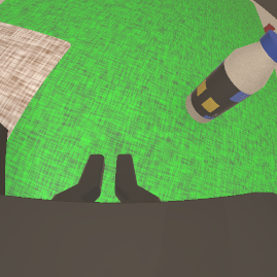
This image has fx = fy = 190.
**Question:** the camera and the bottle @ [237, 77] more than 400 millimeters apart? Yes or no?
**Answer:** no

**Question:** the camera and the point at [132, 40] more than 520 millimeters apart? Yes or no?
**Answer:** no

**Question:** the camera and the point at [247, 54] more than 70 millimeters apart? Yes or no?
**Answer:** yes

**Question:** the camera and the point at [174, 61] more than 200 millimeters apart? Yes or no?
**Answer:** yes

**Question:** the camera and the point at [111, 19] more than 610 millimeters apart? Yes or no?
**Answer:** no

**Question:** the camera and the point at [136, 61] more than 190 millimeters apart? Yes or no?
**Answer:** yes

